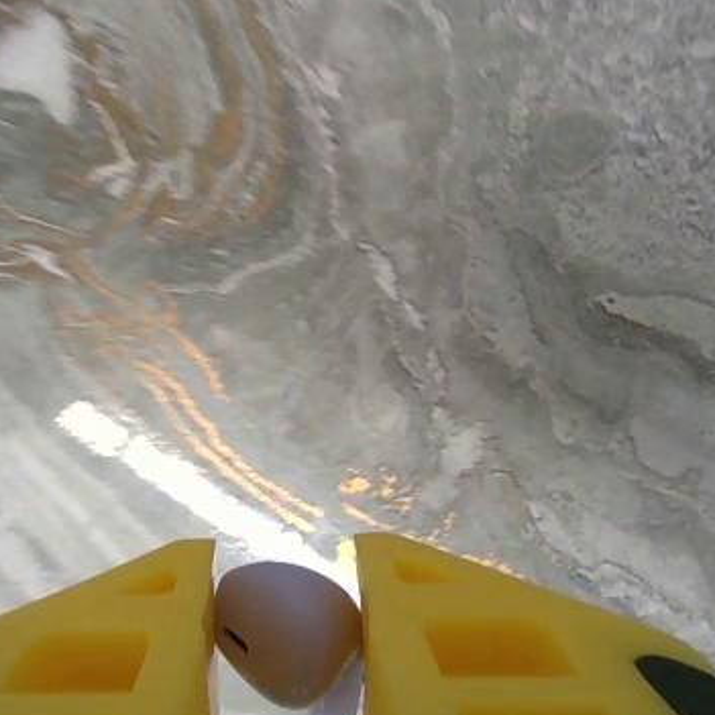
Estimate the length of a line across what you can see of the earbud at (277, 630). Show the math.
Physical span: about 1.4 cm
Edges: (244, 676), (318, 574)
Apparent span = sqrt((318 - 244)^2 + (676 - 574)^2) = 126 px
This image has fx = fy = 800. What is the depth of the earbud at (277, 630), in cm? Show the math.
Depth = focal length * physical span / apparent span = 800 * 1.4 / 126 = 8.9 cm
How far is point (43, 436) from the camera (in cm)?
15.8
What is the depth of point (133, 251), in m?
0.148
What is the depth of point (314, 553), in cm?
14.2
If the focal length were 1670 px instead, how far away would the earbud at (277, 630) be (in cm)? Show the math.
Depth = focal length * physical span / apparent span = 1670 * 1.4 / 126 = 18.6 cm
